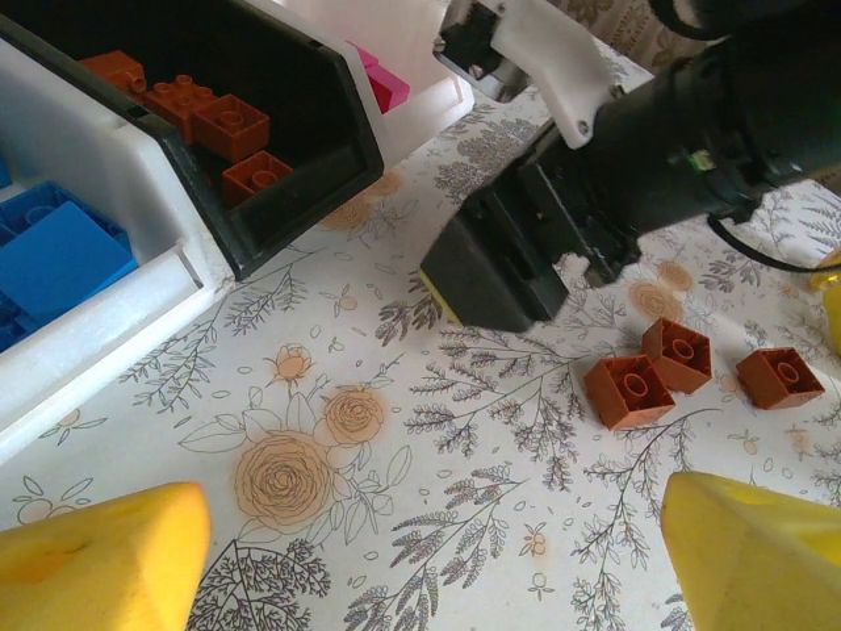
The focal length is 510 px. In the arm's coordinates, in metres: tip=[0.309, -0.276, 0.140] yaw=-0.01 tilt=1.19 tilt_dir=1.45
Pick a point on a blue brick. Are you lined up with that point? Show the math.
Blue brick: pixel (66, 259)
Going straight down, the gripper lands at: (347, 629)
Offset right in the image ≈ -0.121 m
Offset up in the image ≈ 0.102 m
Image right, in the arm's axes = (cos(yaw), sin(yaw)) = (cos(-0.01), sin(-0.01)) = (1.000, -0.010)
Image up, in the arm's axes = (-sin(yaw), cos(yaw)) = (0.010, 1.000)
Move = offset right * image right + offset up * image up = -0.121 * (1.000, -0.010) + 0.102 * (0.010, 1.000) = (-0.120, 0.103) m
Goal = tip + move = (0.309, -0.276) + (-0.120, 0.103) = (0.189, -0.173) m
Distance to move = sqrt((-0.120)^2 + 0.103^2) = 0.158 m
Lined up (within 0.02 m)? 0.158 >= 0.02, so no
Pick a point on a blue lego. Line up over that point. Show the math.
Blue lego: pixel (21, 210)
Going straight down, the gripper lands at: (347, 629)
Offset right in the image ≈ -0.166 m
Offset up in the image ≈ 0.149 m
Image right, in the arm's axes = (cos(yaw), sin(yaw)) = (cos(-0.01), sin(-0.01)) = (1.000, -0.010)
Image up, in the arm's axes = (-sin(yaw), cos(yaw)) = (0.010, 1.000)
Move = offset right * image right + offset up * image up = -0.166 * (1.000, -0.010) + 0.149 * (0.010, 1.000) = (-0.165, 0.151) m
Goal = tip + move = (0.309, -0.276) + (-0.165, 0.151) = (0.144, -0.125) m
Distance to move = sqrt((-0.165)^2 + 0.151^2) = 0.224 m
Lined up before moving (within 0.02 m)? 0.224 >= 0.02, so no
